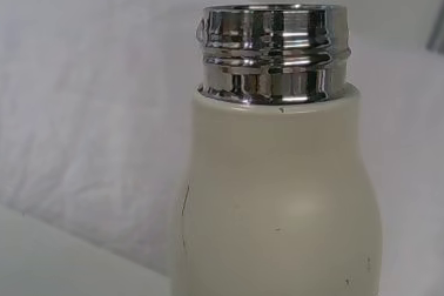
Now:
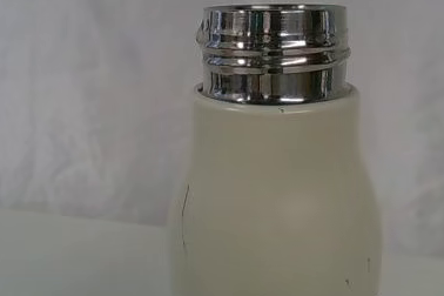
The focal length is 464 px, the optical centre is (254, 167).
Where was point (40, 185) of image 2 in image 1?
[62, 197]
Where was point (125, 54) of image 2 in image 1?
[180, 101]
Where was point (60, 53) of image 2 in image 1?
[118, 82]
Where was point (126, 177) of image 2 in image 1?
[147, 214]
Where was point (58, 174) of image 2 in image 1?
[82, 192]
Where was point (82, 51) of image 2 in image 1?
[140, 86]
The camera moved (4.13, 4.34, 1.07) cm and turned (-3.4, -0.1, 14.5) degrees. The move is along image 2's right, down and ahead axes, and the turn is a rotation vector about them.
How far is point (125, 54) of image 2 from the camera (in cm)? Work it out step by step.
Same point in image 1: (180, 101)
Lens distortion: small
Corrected for the turn = (180, 101) rotated by (3.4, 0.1, -14.5) degrees = (162, 94)
Parallax in y = 94 - 54 = 40 px
Pixels from centre = 94 - 167 = -73 px
Depth = (focal length * move down - pixels from centre * move ahead) / parallax = (464 * 4.34 - (-73) * 1.07) / 40 = (2013.76 - (-78.11)) / 40 = 2091.87 / 40 = 52.3 cm
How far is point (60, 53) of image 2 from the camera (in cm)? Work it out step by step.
Same point in image 1: (118, 82)
Lens distortion: small
Corrected for the turn = (118, 82) rotated by (3.4, 0.1, -14.5) degrees = (97, 91)
Parallax in y = 91 - 53 = 38 px
Pixels from centre = 91 - 167 = -76 px
Depth = (focal length * move down - pixels from centre * move ahead) / parallax = (464 * 4.34 - (-76) * 1.07) / 38 = (2013.76 - (-81.32)) / 38 = 2095.08 / 38 = 55.1 cm
